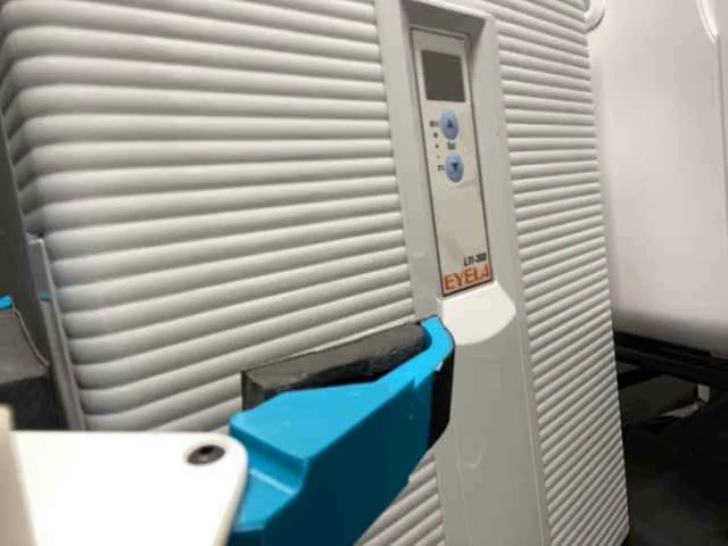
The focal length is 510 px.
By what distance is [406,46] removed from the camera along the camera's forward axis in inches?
8.24

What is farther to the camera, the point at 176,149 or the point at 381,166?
the point at 381,166

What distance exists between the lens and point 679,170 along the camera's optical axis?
32.6 cm

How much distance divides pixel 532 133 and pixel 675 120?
0.120m

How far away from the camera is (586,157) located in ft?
1.017

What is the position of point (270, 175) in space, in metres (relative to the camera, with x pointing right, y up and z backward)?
(-0.029, 0.030, -0.166)

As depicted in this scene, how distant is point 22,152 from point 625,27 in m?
0.356

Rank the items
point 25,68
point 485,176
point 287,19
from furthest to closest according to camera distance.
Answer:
point 485,176, point 287,19, point 25,68

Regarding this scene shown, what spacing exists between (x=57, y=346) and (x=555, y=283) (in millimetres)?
239

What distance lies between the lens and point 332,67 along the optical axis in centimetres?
18.3

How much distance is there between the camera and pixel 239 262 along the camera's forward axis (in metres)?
0.158

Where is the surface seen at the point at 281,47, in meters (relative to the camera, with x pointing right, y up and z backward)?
(-0.026, 0.073, -0.169)

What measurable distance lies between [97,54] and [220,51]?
35mm

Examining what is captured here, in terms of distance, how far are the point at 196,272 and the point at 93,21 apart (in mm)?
71

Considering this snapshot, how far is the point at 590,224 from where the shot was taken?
1.033ft

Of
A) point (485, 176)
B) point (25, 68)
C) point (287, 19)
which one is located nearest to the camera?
point (25, 68)

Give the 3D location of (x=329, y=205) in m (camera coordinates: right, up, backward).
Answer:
(-0.011, 0.023, -0.181)

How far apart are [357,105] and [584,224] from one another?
0.182m

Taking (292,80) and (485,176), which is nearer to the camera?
(292,80)

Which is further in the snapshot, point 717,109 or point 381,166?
point 717,109

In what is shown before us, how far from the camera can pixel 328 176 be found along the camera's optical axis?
18.1 centimetres

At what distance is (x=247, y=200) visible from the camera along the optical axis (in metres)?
0.160

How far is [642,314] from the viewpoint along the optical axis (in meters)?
0.371
